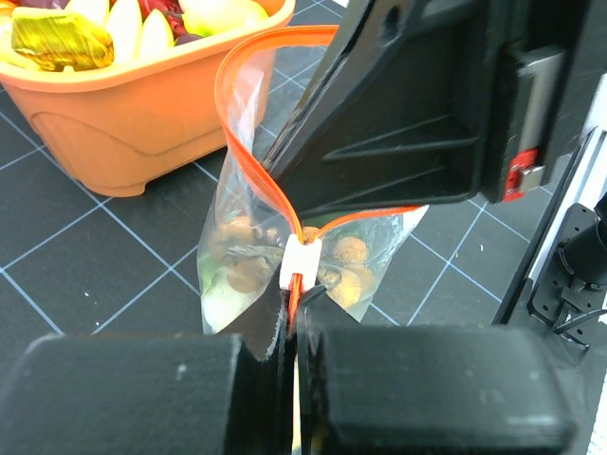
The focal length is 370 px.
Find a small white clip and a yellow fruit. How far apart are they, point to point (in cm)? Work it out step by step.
Small white clip: pixel (300, 258), depth ≈ 10.8 cm
Yellow fruit: pixel (156, 33), depth ≈ 36.5 cm
Difference across the image ≈ 24.8 cm
Depth difference = 36.5 - 10.8 = 25.7 cm
Distance = √(difference across the image² + depth difference²) = √(24.8² + 25.7²) = 35.7 cm
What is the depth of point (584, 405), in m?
0.358
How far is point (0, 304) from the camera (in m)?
0.322
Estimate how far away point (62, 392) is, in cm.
3.1
